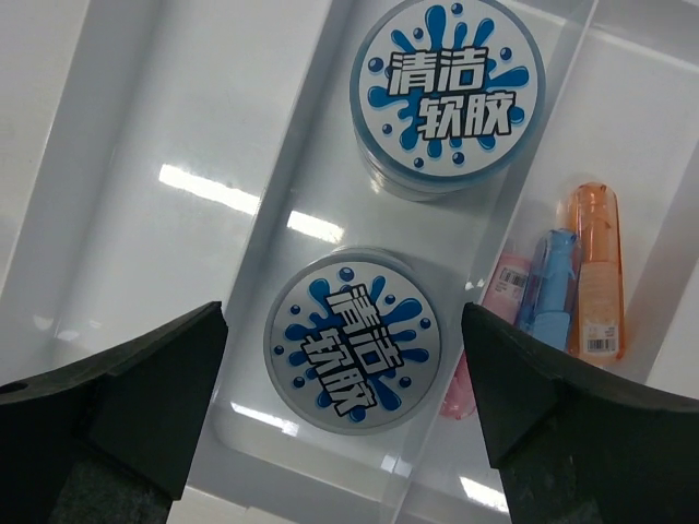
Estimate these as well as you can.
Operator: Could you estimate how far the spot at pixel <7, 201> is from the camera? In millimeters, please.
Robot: 224 mm
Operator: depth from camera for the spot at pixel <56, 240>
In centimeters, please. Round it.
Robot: 20 cm
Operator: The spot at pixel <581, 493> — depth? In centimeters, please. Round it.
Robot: 7 cm
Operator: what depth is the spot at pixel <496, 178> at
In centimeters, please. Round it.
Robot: 21 cm
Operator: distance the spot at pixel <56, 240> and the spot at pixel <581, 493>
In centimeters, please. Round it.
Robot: 23 cm
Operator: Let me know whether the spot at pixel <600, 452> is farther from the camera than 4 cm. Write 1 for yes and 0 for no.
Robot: 1
